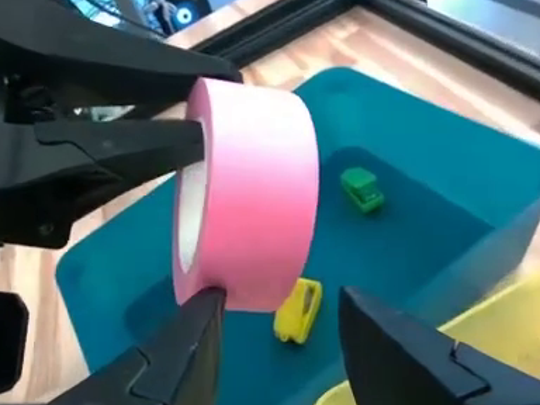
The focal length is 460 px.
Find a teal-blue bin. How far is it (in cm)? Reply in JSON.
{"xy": [473, 193], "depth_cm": 29.4}
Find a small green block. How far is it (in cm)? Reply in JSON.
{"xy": [362, 190], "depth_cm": 32.9}
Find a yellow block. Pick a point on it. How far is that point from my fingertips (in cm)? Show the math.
Where the fingertips would meet: pixel (289, 313), depth ≈ 10.9 cm
Yellow block: pixel (298, 310), depth ≈ 28.5 cm
Forward = object depth - fingertip depth = 28.5 - 10.9 = 17.6 cm
Right of the fingertips ≈ 2.3 cm
Down from the fingertips ≈ 2.8 cm
Distance = sqrt(forward^2 + right^2 + down^2) = sqrt(17.6^2 + 2.3^2 + 2.8^2) = 18.0 cm
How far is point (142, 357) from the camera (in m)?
0.071
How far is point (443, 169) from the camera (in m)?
0.308
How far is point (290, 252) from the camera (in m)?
0.113
